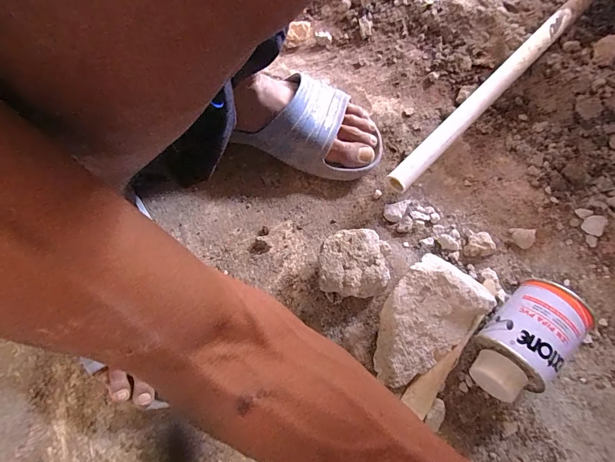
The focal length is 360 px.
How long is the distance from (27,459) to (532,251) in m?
0.541

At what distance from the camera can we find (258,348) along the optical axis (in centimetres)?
19.3

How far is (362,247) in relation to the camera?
0.363m

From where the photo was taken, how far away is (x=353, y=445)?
0.643 feet

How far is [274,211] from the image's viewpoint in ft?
1.426

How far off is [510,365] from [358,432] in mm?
182

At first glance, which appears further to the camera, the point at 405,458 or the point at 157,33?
the point at 405,458

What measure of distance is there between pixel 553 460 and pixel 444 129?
34.7cm

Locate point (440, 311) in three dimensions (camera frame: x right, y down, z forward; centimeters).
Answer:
(12.5, 7.5, 33.7)

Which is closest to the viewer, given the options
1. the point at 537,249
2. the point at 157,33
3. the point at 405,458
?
the point at 157,33

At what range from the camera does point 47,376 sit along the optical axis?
34.5cm

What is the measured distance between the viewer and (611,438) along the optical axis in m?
0.321

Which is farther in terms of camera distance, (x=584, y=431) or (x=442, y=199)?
(x=442, y=199)

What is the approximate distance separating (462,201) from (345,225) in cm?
14.9

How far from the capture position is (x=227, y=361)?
179 millimetres

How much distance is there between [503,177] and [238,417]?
42.8 cm

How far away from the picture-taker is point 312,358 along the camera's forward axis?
21.0 cm

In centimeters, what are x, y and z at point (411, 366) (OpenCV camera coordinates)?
(9.8, 12.8, 34.0)

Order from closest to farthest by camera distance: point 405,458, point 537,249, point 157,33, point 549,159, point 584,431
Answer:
point 157,33 < point 405,458 < point 584,431 < point 537,249 < point 549,159

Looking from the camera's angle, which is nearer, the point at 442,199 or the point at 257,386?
the point at 257,386

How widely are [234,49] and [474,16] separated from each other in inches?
21.10

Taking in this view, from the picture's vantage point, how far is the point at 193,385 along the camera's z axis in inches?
6.67

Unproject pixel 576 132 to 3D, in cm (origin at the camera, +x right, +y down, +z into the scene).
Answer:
(34.7, -12.7, 46.2)
